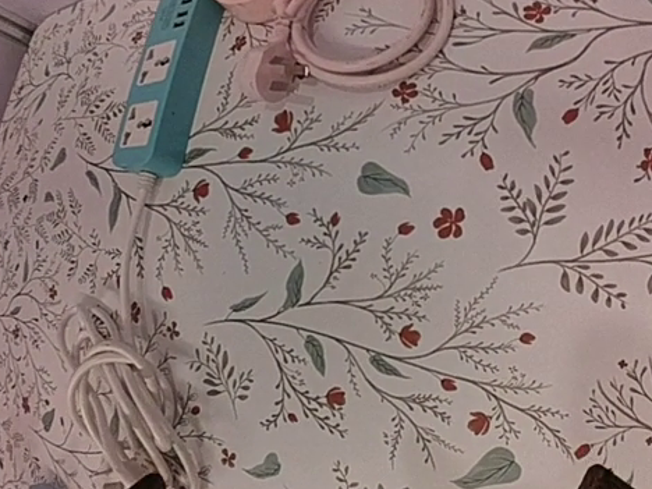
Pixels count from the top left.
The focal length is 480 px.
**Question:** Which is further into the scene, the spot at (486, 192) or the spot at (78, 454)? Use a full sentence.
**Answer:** From the camera's viewpoint, the farther of the spot at (486, 192) and the spot at (78, 454) is the spot at (78, 454).

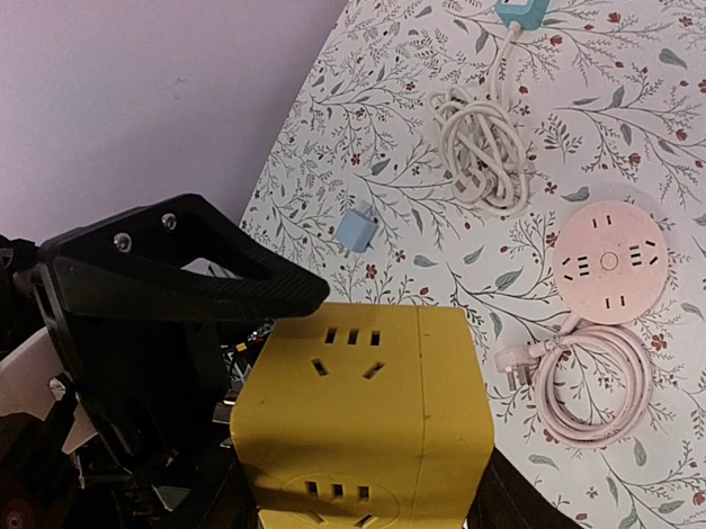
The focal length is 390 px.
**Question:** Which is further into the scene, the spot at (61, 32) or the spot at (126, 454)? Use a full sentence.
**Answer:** From the camera's viewpoint, the farther of the spot at (61, 32) and the spot at (126, 454) is the spot at (61, 32).

